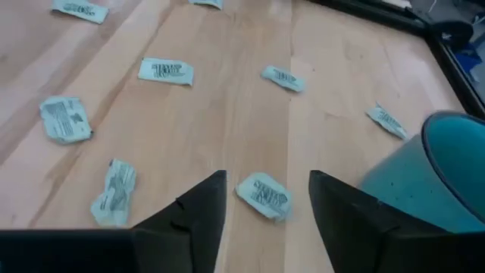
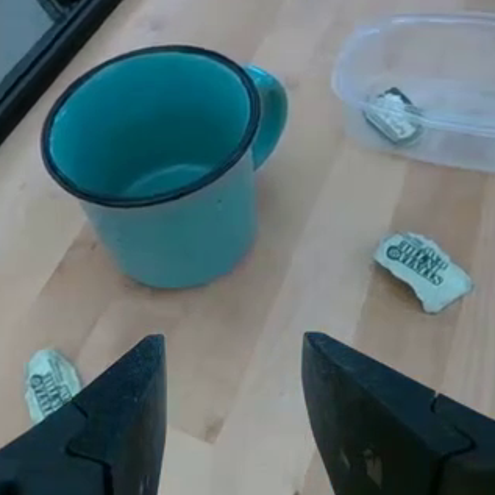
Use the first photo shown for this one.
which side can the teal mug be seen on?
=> right
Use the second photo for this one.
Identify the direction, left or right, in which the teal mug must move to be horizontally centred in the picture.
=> right
